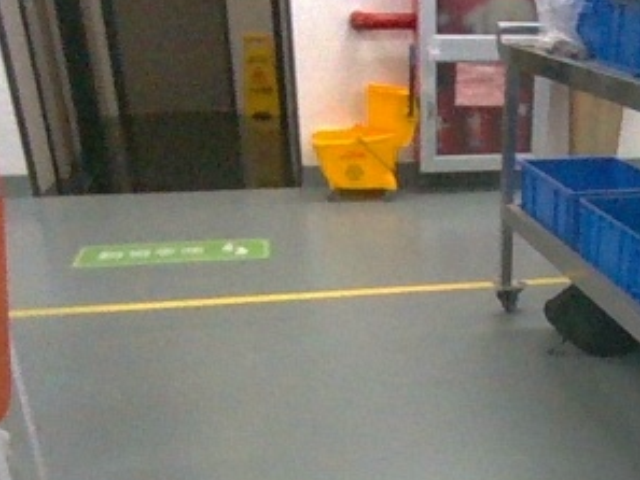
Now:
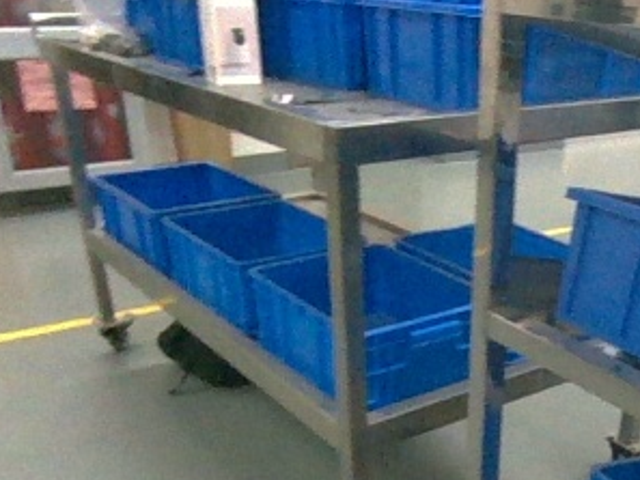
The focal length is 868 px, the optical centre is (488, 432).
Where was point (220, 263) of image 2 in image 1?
[628, 239]
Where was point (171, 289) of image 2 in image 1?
[574, 260]
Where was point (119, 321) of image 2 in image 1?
[513, 287]
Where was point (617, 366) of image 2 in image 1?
out of view
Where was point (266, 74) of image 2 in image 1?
out of view
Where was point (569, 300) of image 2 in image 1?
out of view
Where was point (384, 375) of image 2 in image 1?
out of view
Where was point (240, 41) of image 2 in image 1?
out of view
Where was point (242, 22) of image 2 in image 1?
out of view
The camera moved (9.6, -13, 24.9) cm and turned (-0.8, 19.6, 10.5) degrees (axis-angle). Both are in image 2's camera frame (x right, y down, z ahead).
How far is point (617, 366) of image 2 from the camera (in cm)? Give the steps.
Same point in image 1: out of view, so can't triangulate
Estimated depth ≈ 105.6 cm
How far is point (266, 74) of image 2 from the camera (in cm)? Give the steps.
Same point in image 1: out of view, so can't triangulate
Estimated depth ≈ 182.2 cm
